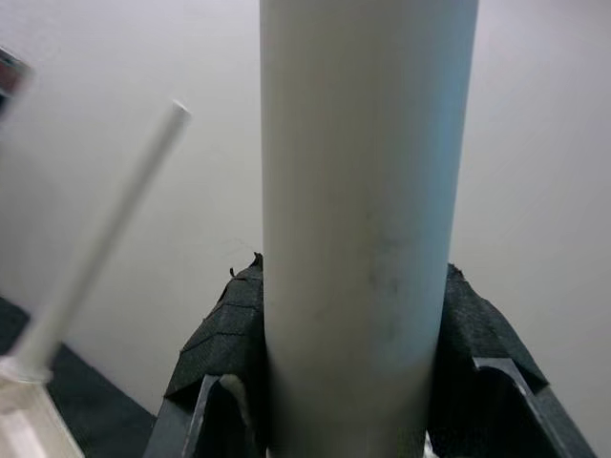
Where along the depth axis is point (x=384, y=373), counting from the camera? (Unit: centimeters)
approx. 6.2 cm
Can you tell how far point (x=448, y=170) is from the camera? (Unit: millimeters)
approx. 59 mm
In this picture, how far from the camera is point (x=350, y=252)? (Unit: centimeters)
approx. 5.7 cm
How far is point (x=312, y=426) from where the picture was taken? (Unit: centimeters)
approx. 6.5 cm
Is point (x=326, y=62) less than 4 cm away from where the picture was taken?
no
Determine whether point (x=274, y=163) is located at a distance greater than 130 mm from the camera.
no
